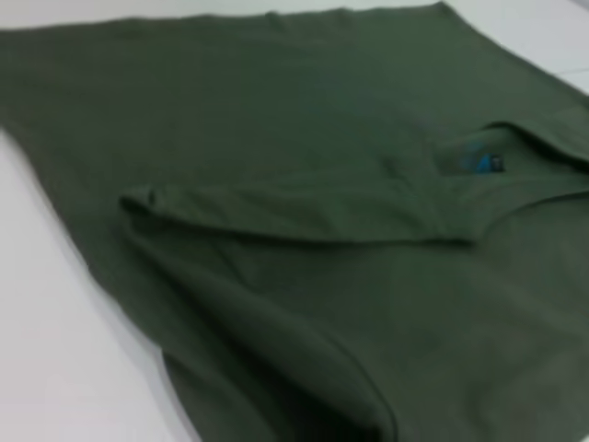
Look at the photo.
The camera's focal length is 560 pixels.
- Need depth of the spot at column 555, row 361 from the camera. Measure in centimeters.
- 28.5 cm.
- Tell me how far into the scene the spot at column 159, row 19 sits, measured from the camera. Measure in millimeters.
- 462 mm.
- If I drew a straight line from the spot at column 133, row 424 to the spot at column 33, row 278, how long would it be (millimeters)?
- 83 mm.
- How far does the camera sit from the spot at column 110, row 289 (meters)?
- 0.253 m.
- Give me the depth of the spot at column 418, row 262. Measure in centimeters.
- 31.5 cm.
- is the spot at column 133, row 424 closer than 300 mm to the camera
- Yes.
